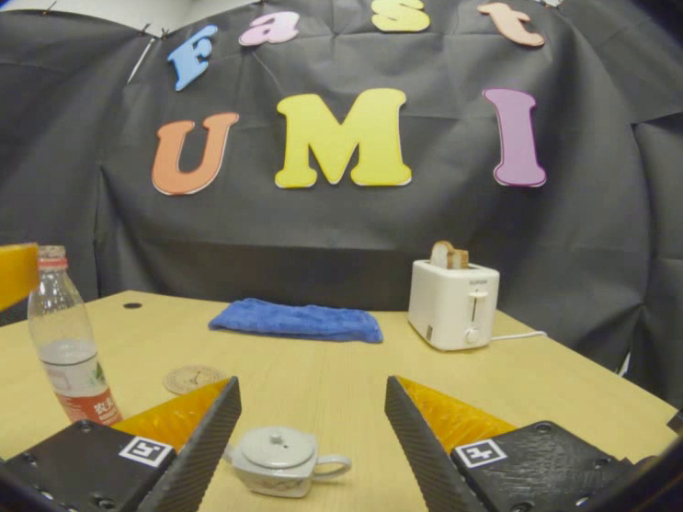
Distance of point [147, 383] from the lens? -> about 0.306 meters
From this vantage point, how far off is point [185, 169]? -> about 0.790 meters
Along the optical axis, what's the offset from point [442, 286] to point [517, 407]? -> about -0.220 meters
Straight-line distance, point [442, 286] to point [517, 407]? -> about 0.278 meters
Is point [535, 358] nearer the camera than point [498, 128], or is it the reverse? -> point [535, 358]
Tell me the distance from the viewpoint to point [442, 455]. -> about 0.069 meters
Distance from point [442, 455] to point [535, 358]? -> about 0.501 meters
